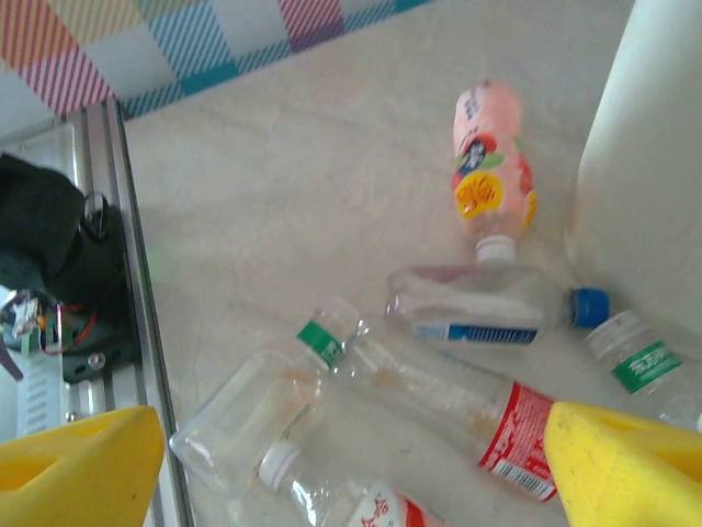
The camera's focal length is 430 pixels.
If the pink bottle near <494, 183> and the white-capped bottle near <661, 381> were packed in a box in reverse order from how the photo shows them, which side would the white-capped bottle near <661, 381> be on, left or right?
A) left
B) right
=> A)
If I slice the image with a vertical cut through the gripper, which piece, right or left, would not contain the pink bottle near <494, 183>?
A) right
B) left
=> B)
Suppose two copies of the white-capped bottle near <661, 381> slid sideways at the same speed in opposite directions. Which way, right or left, is the one that exits the photo last going?
A) left
B) right
=> A)
